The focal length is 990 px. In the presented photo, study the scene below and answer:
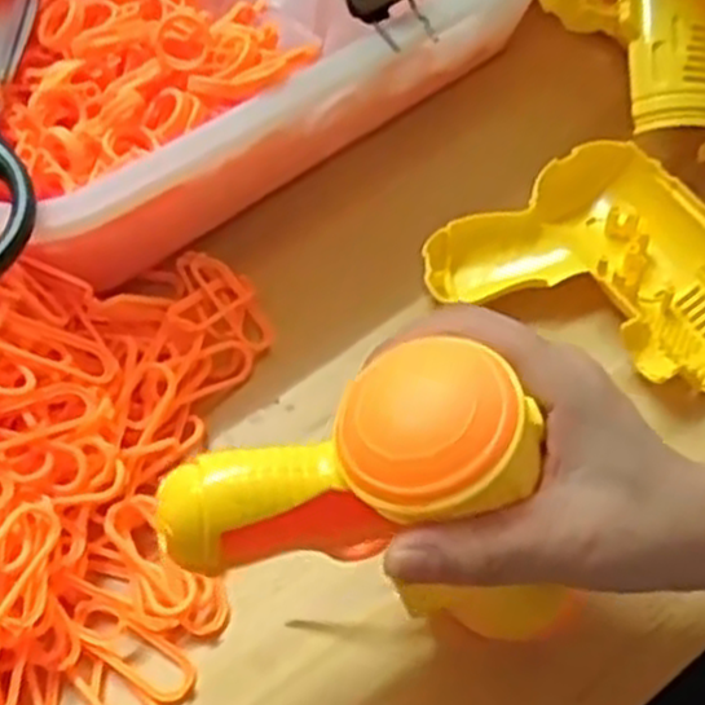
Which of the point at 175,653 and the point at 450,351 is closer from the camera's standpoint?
the point at 450,351

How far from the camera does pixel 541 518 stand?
28.7 cm

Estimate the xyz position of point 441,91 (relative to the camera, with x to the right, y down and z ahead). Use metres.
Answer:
(0.046, -0.132, 0.528)

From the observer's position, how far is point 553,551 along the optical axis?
0.926 ft

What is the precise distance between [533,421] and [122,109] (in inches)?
9.16

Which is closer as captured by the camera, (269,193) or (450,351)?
(450,351)

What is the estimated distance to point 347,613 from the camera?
1.267 ft

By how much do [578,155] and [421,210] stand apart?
9.7 cm

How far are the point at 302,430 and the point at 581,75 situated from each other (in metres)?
0.261

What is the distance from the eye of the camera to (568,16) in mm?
501

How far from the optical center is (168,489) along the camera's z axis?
0.975ft

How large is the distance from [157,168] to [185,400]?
0.097 metres

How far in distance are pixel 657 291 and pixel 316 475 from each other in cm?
24.5

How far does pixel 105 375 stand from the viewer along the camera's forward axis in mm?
410

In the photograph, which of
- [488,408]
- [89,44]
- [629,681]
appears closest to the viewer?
[488,408]

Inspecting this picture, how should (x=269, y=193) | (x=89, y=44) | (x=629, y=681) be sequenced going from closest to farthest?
(x=629, y=681)
(x=89, y=44)
(x=269, y=193)

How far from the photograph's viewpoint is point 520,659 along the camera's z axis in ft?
1.237

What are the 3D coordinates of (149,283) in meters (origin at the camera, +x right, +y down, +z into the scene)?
(-0.096, -0.031, 0.476)

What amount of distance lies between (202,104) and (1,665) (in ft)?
0.801

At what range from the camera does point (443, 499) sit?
0.910 feet

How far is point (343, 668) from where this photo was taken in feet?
1.227

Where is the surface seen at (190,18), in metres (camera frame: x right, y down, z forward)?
(-0.069, -0.139, 0.439)

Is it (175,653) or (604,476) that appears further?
(175,653)
